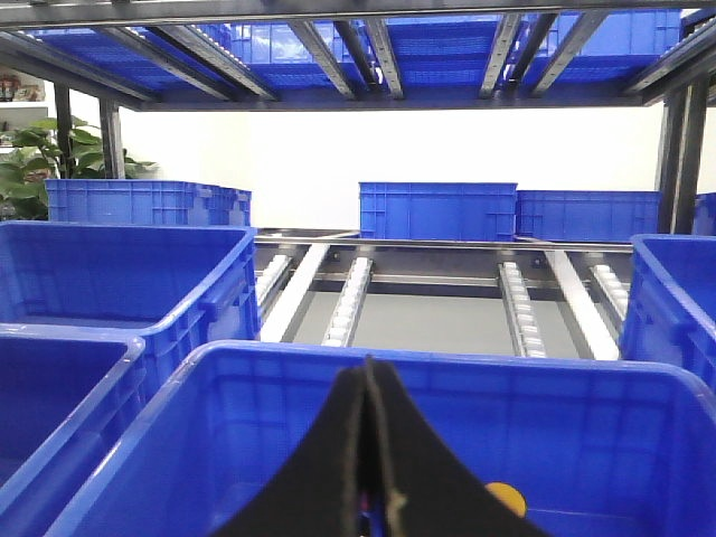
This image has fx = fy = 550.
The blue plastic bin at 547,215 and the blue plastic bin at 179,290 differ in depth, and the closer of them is the blue plastic bin at 179,290.
